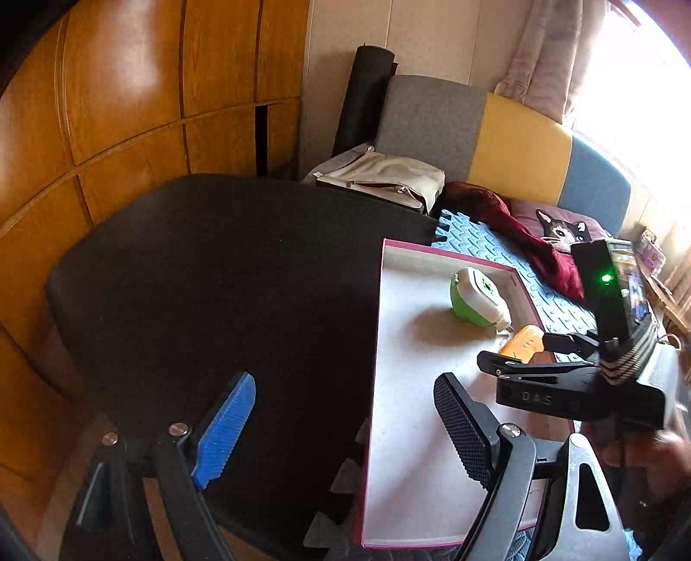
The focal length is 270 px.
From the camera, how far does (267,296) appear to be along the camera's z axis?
0.960 feet

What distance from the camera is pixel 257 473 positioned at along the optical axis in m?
0.161

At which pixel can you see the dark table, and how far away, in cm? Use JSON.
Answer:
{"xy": [216, 281], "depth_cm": 30.6}

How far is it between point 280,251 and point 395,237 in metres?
0.177

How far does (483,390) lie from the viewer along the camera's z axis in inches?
8.18

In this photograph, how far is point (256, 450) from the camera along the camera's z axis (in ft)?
0.573

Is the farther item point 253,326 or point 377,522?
point 253,326

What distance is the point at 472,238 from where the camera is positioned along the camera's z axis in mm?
404

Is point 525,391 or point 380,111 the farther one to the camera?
point 380,111

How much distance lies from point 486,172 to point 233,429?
104.4 centimetres

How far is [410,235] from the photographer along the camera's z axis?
16.04 inches

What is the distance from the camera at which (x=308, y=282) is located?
31.2 centimetres

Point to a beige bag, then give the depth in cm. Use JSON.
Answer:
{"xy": [389, 181], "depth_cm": 57.1}

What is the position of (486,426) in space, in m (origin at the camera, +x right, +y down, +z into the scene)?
(0.048, 0.041, 0.071)

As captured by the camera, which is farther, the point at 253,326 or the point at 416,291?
the point at 416,291

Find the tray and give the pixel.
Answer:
(380,345)

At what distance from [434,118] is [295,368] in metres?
0.991

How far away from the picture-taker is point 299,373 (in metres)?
0.227

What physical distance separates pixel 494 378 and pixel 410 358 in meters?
0.089

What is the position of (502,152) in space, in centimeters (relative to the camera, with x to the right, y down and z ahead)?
(57.9, -54.4, 72.6)
